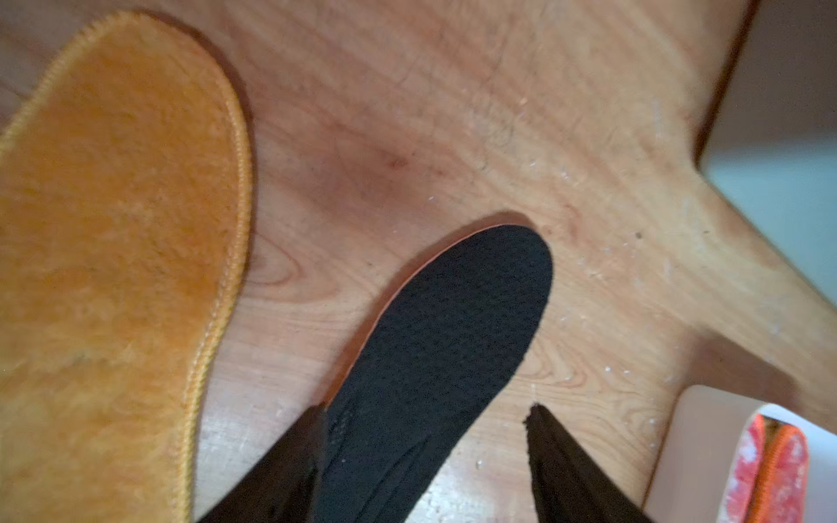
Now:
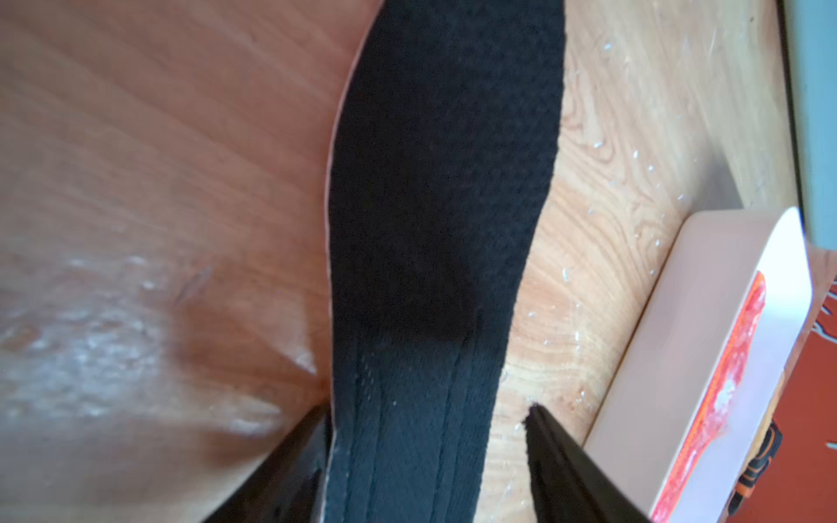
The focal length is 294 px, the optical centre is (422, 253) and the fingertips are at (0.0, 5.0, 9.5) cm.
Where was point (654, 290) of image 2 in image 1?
[659, 459]
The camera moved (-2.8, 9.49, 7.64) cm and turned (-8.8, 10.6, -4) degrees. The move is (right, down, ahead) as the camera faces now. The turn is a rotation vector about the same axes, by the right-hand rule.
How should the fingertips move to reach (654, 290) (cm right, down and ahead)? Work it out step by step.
Match in image 1: (659, 459)
Lens distortion: small, but non-square pixels can throw off triangulation
Estimated depth ~ 18.8 cm
Right of the camera = (x - centre x) * depth / focal length = (654 - 422) * 18.8 / 294 = 14.8 cm
Down from the camera = (y - centre y) * depth / focal length = (290 - 253) * 18.8 / 294 = 2.4 cm
From the fingertips = (right, down, depth) - fingertips = (14.8, 2.4, 18.8) - (0.0, 5.0, 9.5) = (14.8, -2.6, 9.3) cm
Between the fingers? no
